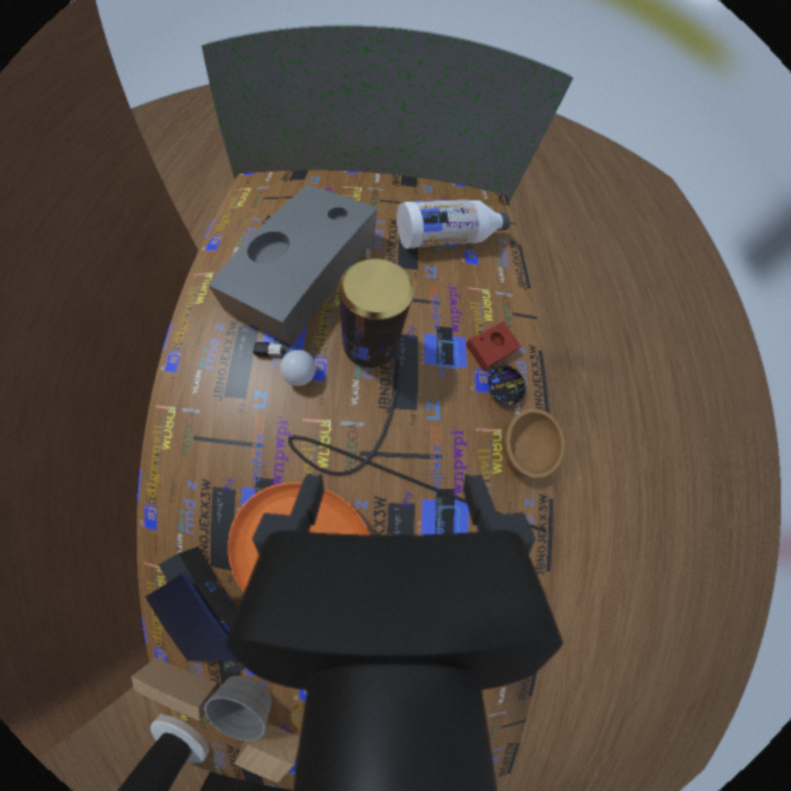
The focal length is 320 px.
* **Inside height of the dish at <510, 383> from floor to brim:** 0.4 inches
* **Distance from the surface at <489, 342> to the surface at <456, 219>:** 7.0 inches
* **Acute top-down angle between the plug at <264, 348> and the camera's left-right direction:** 2°
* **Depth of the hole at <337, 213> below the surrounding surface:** 0.6 inches
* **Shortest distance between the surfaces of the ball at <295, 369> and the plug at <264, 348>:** 0.6 inches
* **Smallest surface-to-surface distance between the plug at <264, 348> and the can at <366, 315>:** 2.9 inches
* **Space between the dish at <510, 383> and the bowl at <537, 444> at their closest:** 0.6 inches
